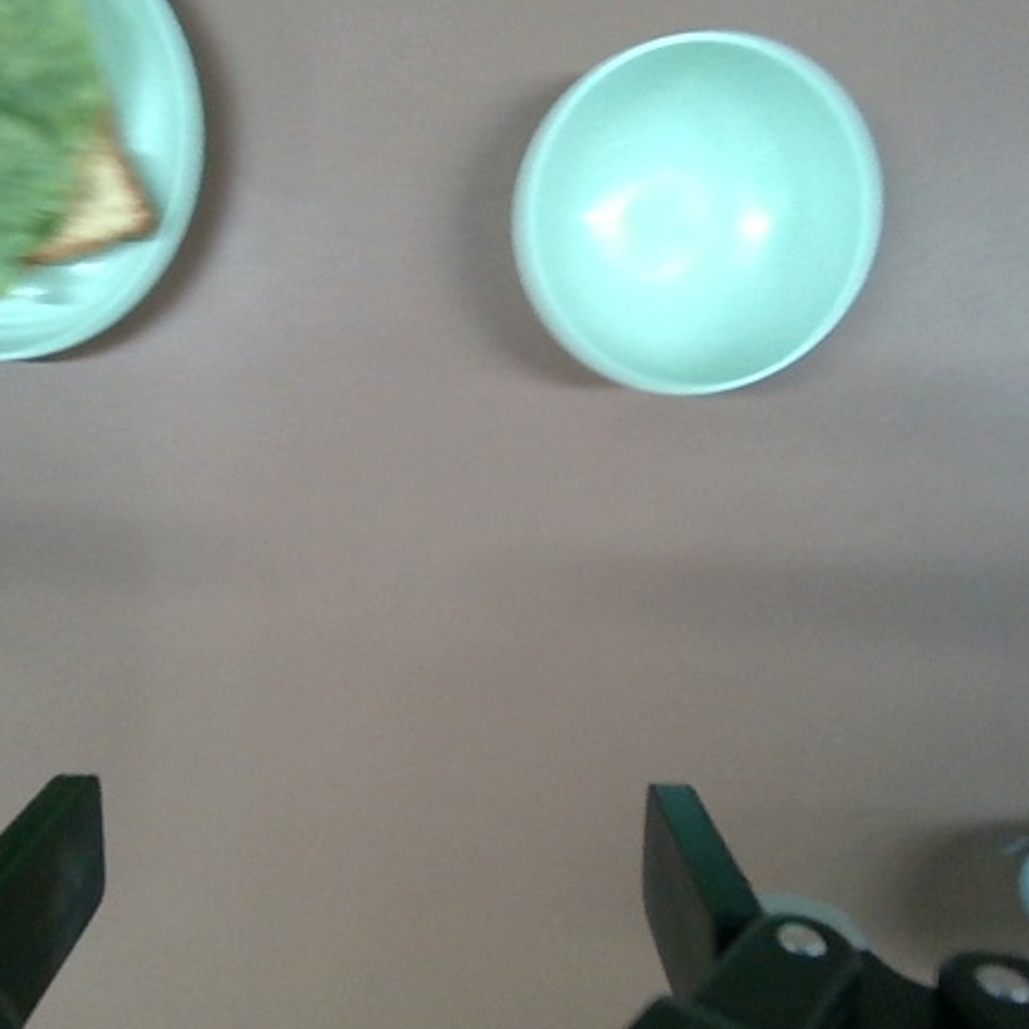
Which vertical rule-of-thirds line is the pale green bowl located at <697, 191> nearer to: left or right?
right
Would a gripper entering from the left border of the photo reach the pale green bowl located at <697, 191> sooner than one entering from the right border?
no
